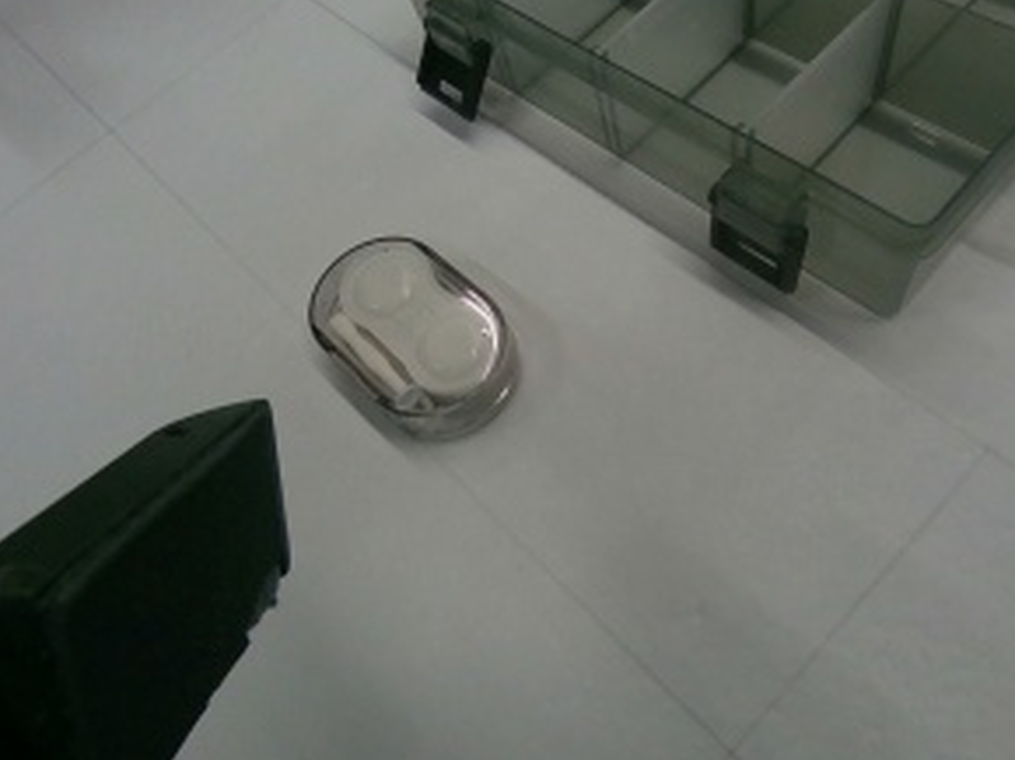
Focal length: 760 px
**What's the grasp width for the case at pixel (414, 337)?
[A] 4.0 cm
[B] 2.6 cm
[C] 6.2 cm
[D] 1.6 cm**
A

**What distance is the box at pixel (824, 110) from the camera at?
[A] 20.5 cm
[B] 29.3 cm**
A

